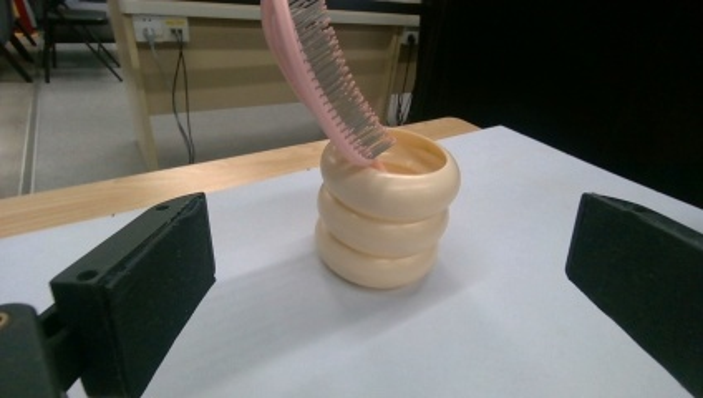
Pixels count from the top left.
Less than 14 inches from the camera: is that where the pink hairbrush located at (325, 77) is? (Y/N) Y
Where along the depth axis is the cream ribbed cup located at (385, 218), counting from the camera (inches)? Roughly is fine. 9
So how far away from us is the point at (159, 15) in this picture (inches)? Roughly is fine. 48
